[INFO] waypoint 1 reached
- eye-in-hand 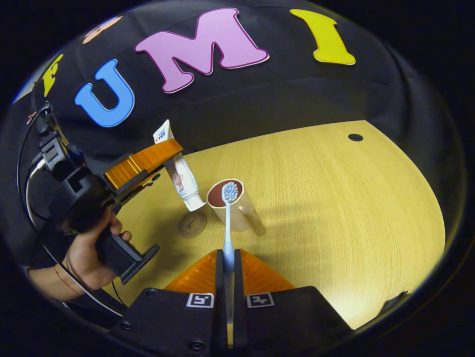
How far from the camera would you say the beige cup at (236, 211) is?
25.6 cm
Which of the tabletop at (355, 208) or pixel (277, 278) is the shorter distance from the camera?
pixel (277, 278)
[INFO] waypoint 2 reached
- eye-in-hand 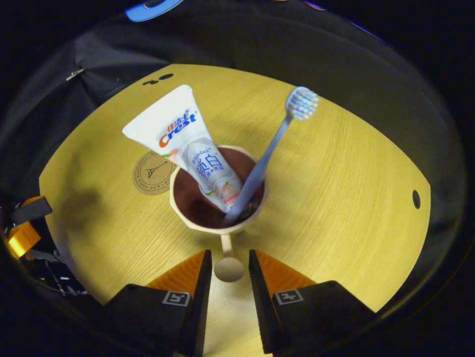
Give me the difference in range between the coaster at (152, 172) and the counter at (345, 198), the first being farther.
3.4 cm
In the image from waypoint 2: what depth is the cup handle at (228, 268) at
8.5 cm
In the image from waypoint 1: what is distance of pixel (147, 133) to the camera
57.0 cm
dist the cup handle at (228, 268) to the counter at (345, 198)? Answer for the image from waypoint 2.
18.8 cm
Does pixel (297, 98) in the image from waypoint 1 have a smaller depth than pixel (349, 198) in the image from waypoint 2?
no
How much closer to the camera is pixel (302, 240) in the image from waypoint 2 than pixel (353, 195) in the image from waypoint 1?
9.1 cm
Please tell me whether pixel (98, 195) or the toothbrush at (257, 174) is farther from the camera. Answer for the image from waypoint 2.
pixel (98, 195)
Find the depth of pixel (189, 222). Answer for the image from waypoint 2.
9.4 cm
